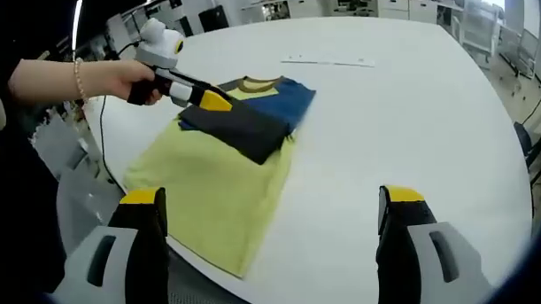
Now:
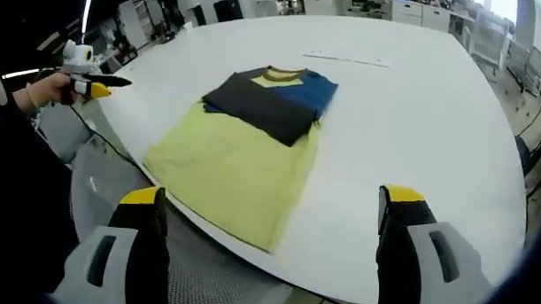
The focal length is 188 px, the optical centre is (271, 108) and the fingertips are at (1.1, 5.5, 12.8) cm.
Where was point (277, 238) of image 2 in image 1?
[247, 262]
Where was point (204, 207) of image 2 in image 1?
[176, 229]
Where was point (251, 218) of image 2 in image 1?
[221, 240]
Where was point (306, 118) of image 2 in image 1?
[278, 132]
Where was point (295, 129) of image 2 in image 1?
[267, 144]
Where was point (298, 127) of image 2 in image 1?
[271, 141]
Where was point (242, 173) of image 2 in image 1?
[212, 193]
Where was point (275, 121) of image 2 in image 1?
[247, 137]
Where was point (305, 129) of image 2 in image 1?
[277, 145]
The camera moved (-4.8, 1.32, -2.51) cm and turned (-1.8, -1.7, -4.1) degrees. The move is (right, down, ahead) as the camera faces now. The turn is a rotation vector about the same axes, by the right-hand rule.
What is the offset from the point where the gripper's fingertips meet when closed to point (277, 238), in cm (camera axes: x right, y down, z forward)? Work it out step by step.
Match in image 1: (247, 262)
Lens distortion: too large to triangulate
Estimated depth ≈ 20.9 cm
Right of the camera ≈ 0.8 cm
Down from the camera ≈ 17.5 cm
Offset = (right, down, depth) - fingertips = (0.8, 17.5, 20.9) - (1.1, 5.5, 12.8) = (-0.3, 12.0, 8.1) cm
Between the fingers? no
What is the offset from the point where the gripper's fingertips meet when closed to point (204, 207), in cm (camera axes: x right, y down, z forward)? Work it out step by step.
Match in image 1: (176, 229)
Lens distortion: too large to triangulate
Estimated depth ≈ 26.2 cm
Right of the camera ≈ -10.8 cm
Down from the camera ≈ 16.3 cm
Offset = (right, down, depth) - fingertips = (-10.8, 16.3, 26.2) - (1.1, 5.5, 12.8) = (-11.9, 10.8, 13.4) cm
Between the fingers? no
